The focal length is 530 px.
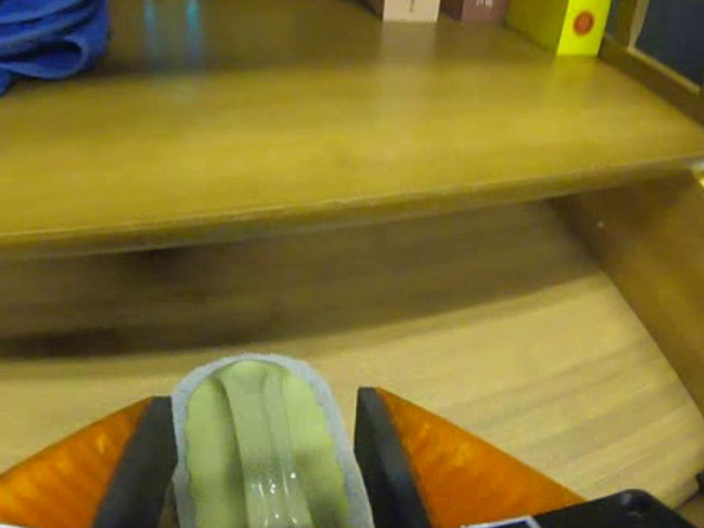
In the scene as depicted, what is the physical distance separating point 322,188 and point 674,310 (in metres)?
0.24

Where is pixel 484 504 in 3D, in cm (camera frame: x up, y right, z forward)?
(-5.7, 2.9, 9.7)

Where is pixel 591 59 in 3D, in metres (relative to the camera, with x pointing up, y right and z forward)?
(0.147, 0.167, 0.304)

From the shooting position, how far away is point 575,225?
0.36 m

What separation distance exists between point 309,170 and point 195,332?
14.0cm

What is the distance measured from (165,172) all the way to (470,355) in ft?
0.64

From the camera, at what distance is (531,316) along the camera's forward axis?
308mm

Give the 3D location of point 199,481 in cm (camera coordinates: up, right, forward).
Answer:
(-8.8, -4.8, 16.3)

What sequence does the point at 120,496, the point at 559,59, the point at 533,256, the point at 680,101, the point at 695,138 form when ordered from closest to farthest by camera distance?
1. the point at 120,496
2. the point at 695,138
3. the point at 680,101
4. the point at 559,59
5. the point at 533,256

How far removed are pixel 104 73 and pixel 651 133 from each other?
0.28 metres

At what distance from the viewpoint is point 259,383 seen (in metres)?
0.19

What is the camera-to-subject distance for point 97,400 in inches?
9.19

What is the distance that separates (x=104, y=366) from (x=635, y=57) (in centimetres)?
37.6

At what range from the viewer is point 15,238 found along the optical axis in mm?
143

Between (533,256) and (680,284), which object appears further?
(533,256)

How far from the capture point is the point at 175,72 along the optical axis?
235mm

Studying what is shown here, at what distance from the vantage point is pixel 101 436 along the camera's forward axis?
0.12 meters

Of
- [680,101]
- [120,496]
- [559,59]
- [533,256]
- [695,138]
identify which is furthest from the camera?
[533,256]

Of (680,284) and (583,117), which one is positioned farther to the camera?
(680,284)

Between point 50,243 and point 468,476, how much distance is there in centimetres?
14.1

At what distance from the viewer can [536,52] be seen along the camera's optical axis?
30.0cm

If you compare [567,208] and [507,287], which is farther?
[567,208]

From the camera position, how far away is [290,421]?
18.2 centimetres
